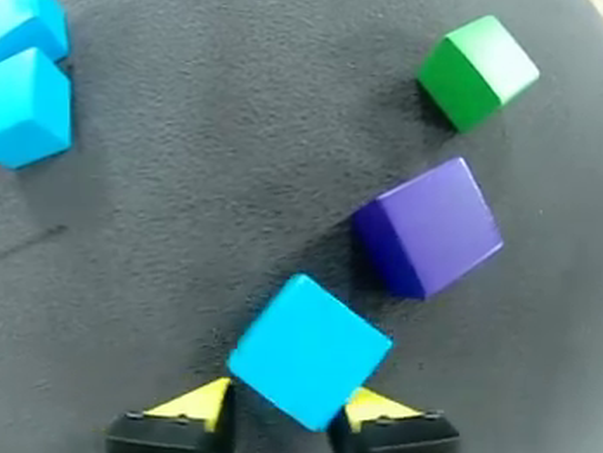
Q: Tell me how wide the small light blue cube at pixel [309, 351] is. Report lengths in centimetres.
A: 3.1 centimetres
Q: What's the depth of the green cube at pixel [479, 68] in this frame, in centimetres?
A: 9.6 centimetres
